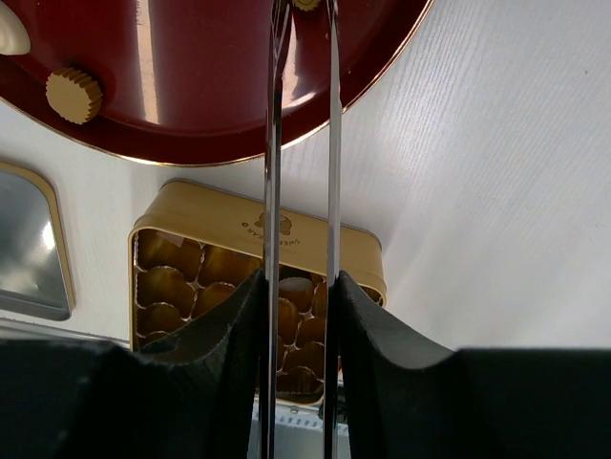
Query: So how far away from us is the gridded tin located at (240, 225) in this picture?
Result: approx. 10.1in
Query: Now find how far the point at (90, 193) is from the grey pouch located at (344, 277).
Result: grey pouch not found
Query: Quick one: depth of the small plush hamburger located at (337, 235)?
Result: not in frame
